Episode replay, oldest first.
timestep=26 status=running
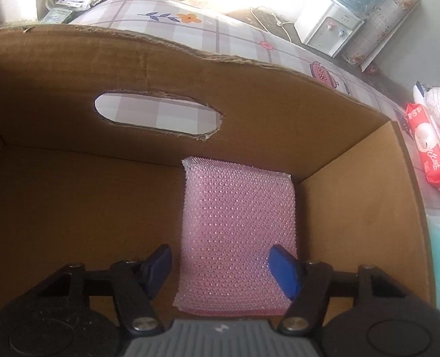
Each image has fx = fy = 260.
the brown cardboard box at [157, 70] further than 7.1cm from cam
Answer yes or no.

Yes.

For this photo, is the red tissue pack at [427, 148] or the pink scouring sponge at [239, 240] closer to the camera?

The pink scouring sponge.

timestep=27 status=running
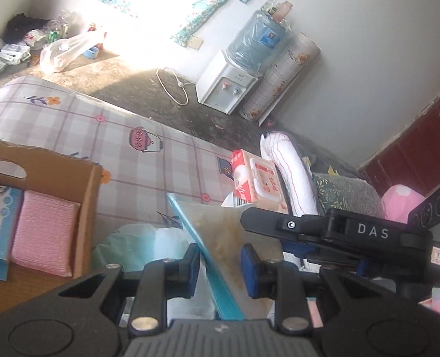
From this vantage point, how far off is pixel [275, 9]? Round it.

Approx. 130cm.

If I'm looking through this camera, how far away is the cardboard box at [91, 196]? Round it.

Approx. 25cm.

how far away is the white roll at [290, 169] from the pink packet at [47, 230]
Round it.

Approx. 53cm.

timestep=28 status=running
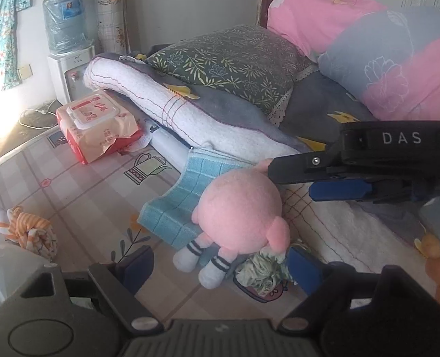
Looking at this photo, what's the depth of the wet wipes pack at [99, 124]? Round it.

Approx. 36cm.

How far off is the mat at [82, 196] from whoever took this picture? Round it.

Approx. 33cm.

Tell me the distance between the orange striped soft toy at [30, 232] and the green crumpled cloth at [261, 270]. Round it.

Approx. 26cm.

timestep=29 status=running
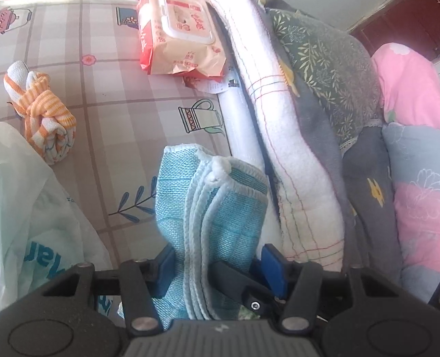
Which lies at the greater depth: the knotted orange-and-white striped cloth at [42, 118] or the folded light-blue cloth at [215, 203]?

The knotted orange-and-white striped cloth.

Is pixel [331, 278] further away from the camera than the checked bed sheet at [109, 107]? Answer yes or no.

No.

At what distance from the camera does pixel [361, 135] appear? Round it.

Approx. 51cm.

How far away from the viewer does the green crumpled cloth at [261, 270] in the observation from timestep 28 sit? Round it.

Approx. 23cm.

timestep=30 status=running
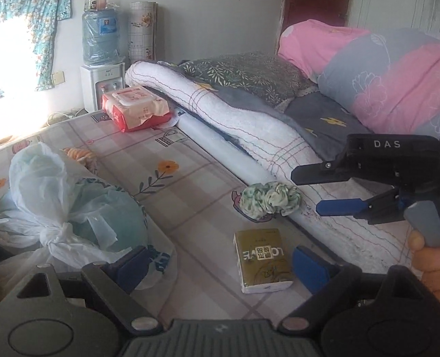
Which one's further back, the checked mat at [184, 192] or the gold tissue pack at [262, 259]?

The checked mat.

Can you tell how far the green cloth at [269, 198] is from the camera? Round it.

Approx. 31cm.

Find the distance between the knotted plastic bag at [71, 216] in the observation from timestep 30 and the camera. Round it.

Approx. 20cm.

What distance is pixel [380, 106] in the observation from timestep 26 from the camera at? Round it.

Approx. 39cm.

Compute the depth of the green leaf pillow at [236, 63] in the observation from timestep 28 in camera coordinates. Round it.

Approx. 44cm.

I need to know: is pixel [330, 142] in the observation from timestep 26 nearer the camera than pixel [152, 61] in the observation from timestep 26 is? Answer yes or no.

No.

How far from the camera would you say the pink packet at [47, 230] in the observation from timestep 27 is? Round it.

Approx. 27cm.

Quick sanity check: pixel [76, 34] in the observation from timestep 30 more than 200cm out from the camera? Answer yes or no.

No.

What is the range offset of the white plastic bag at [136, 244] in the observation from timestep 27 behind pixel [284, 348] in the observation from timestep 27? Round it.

Approx. 23cm.

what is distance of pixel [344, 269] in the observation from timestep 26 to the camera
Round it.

Approx. 15cm.

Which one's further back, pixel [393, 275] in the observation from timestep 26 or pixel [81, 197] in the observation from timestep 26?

Pixel [81, 197] in the observation from timestep 26.

